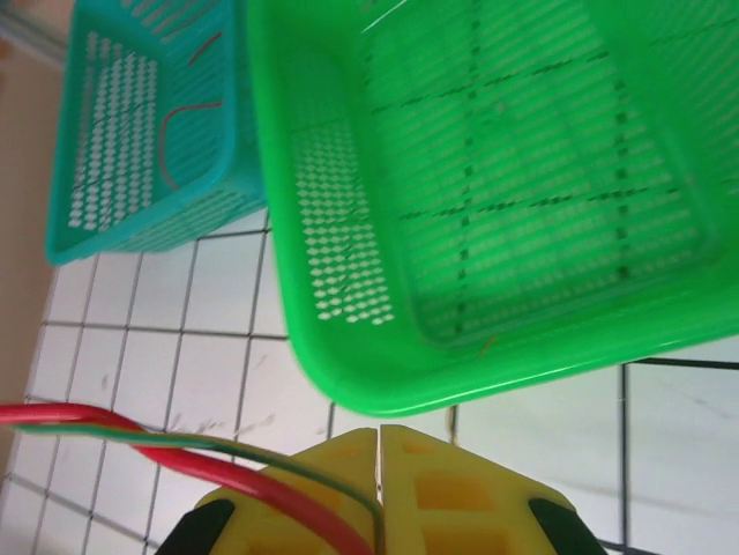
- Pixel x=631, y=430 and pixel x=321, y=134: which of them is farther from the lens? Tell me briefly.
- Probably pixel x=321, y=134.
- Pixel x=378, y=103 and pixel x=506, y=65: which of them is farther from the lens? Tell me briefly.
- Probably pixel x=378, y=103.
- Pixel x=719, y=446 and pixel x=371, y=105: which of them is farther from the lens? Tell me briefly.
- Probably pixel x=371, y=105.
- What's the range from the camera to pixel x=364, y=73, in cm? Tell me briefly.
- Approximately 40.4 centimeters.
